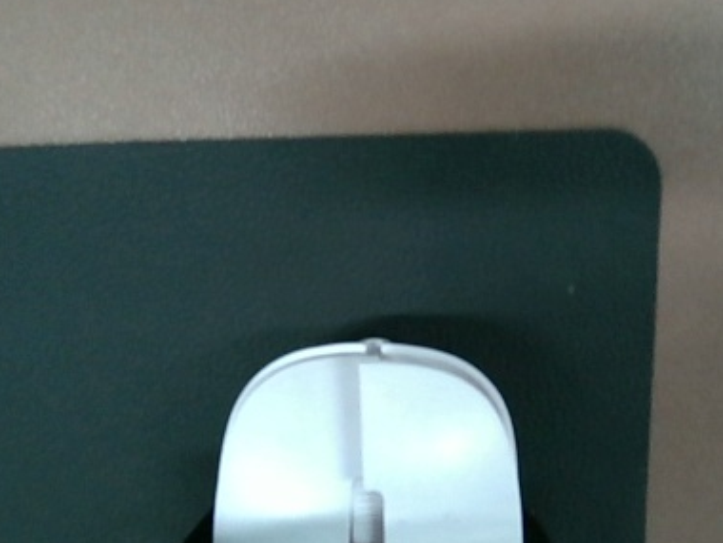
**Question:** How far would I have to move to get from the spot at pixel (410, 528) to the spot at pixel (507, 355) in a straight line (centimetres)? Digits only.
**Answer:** 4.5

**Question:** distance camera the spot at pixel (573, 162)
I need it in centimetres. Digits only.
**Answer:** 14.9

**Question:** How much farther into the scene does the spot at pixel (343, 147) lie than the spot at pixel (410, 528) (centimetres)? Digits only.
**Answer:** 2.2

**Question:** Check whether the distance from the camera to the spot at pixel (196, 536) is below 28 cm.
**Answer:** Yes

